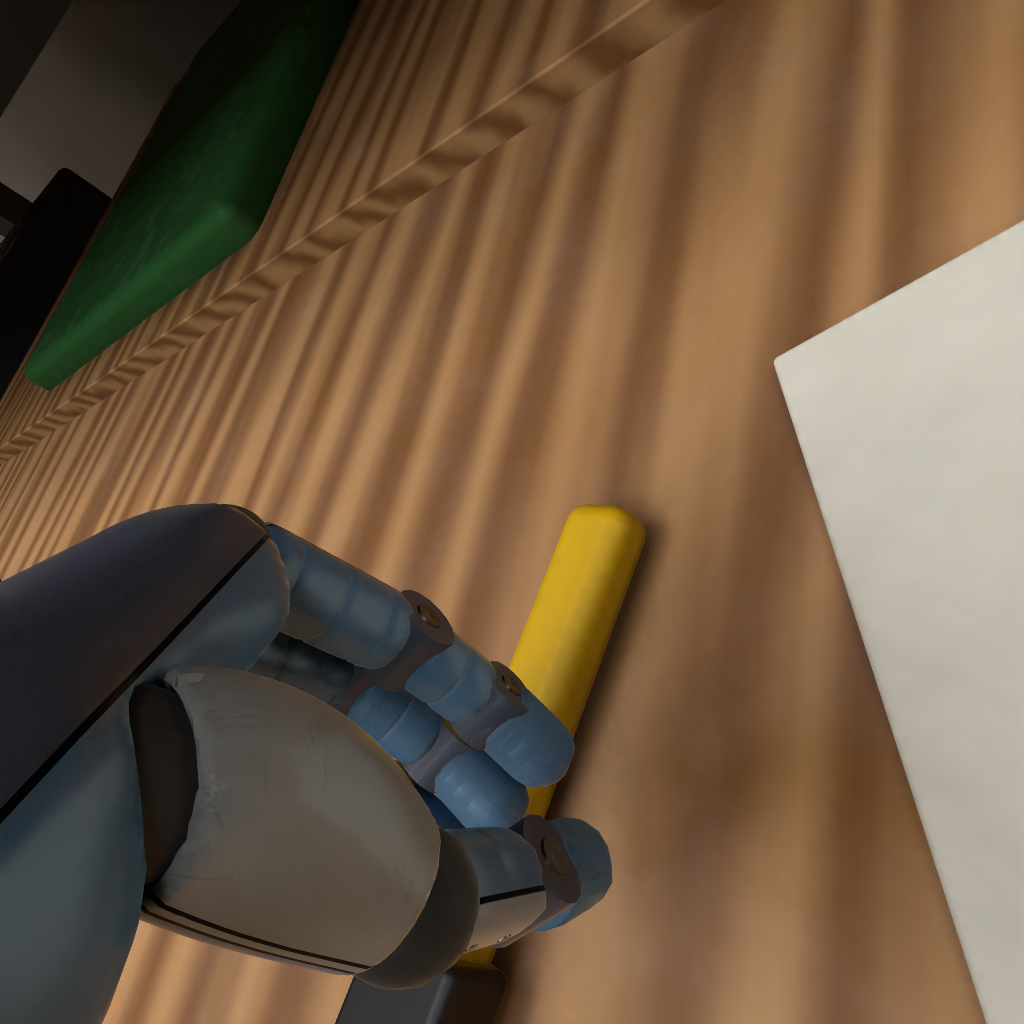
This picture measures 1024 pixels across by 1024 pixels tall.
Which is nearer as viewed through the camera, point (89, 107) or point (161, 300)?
point (161, 300)

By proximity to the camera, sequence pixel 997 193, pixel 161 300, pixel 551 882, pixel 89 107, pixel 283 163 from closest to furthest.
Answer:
pixel 551 882, pixel 997 193, pixel 283 163, pixel 161 300, pixel 89 107

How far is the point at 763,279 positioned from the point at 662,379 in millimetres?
40

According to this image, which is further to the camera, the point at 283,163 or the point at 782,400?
the point at 283,163

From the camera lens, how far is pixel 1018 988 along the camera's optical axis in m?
0.123

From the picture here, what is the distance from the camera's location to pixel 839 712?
0.536ft

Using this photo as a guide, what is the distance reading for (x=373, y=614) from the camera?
13.3 centimetres

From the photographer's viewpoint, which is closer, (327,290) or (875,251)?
(875,251)

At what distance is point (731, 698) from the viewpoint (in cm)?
18.1

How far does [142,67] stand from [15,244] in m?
0.969

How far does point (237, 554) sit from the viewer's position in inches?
4.12

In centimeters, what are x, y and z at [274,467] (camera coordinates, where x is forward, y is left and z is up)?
(40.8, 12.0, 2.3)

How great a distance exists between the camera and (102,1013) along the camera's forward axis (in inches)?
2.52

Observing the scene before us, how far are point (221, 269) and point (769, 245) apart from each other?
55.6cm

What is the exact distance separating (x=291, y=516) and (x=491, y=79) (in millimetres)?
276

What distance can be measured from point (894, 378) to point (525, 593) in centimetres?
11.5

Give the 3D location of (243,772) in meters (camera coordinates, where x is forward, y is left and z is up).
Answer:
(0.075, 0.025, -0.024)

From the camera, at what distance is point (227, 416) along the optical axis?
489 mm

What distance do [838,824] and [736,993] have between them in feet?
0.123

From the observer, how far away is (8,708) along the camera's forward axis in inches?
2.48

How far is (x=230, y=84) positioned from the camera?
2.789 feet

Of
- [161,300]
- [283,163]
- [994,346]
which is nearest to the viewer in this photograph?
[994,346]

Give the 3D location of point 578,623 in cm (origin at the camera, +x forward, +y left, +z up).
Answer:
(20.2, -1.7, -2.8)
